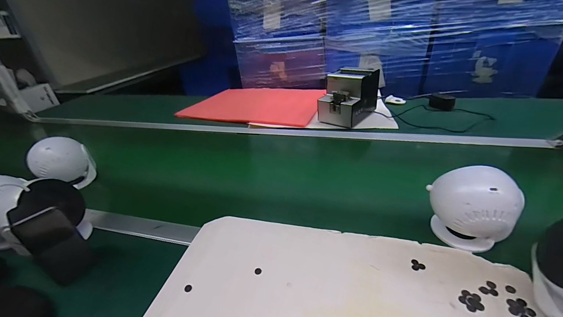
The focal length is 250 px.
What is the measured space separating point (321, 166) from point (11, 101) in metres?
1.43

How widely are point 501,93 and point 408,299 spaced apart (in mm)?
1049

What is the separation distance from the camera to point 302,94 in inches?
40.68

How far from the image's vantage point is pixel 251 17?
1087mm

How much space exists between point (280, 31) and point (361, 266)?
3.322 ft

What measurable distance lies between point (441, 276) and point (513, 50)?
99.9cm

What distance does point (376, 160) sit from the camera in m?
1.24

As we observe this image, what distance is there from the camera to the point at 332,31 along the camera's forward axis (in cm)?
105.2

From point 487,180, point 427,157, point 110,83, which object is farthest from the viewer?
point 110,83

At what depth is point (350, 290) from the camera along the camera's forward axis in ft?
1.14

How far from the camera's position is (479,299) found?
1.051ft

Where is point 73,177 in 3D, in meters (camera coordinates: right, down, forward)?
(-0.511, 0.046, 0.618)

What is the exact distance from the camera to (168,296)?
35.5 centimetres

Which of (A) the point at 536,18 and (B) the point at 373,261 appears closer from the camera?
(B) the point at 373,261

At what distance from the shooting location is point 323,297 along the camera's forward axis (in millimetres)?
337

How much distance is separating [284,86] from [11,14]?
5.848ft

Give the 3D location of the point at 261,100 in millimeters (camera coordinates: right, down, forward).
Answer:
(-86, -248, 1075)

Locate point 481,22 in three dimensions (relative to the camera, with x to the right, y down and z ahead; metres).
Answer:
(0.717, -0.487, 0.899)

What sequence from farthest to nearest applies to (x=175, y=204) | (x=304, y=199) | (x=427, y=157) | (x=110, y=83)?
1. (x=110, y=83)
2. (x=304, y=199)
3. (x=427, y=157)
4. (x=175, y=204)

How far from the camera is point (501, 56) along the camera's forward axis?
951mm

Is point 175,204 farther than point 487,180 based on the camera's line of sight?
Yes

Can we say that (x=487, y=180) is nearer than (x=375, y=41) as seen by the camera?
Yes

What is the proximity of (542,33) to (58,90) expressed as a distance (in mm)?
2433
